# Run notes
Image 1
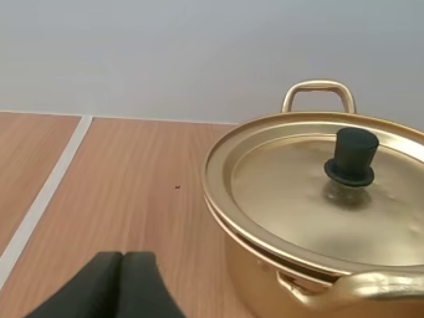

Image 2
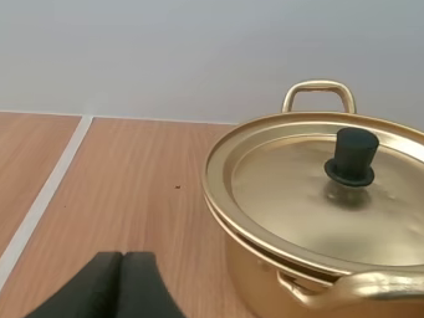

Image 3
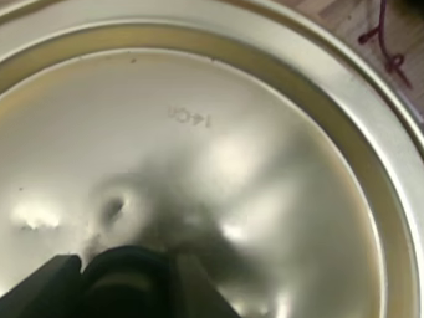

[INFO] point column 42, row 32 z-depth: 13.3 centimeters.
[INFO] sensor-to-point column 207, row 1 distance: 13.2 centimeters.
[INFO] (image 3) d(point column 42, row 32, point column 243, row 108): 6.1 centimeters.
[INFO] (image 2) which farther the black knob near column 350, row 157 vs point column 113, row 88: Point column 113, row 88.
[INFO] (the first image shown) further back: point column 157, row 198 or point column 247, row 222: Point column 157, row 198.
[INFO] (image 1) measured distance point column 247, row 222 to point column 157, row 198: 15.0 centimeters.
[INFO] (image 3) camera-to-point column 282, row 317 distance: 13.9 centimeters.
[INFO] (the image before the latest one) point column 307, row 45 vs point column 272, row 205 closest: Point column 272, row 205.
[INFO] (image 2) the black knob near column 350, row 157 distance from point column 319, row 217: 4.1 centimeters.
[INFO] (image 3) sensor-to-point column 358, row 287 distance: 13.9 centimeters.
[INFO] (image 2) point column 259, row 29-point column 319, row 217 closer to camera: Point column 319, row 217.
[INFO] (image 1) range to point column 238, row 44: 45.6 centimeters.
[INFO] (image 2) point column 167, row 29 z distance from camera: 45.1 centimeters.
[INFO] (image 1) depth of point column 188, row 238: 34.4 centimeters.
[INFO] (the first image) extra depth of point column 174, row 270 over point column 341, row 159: 4.3 centimeters.
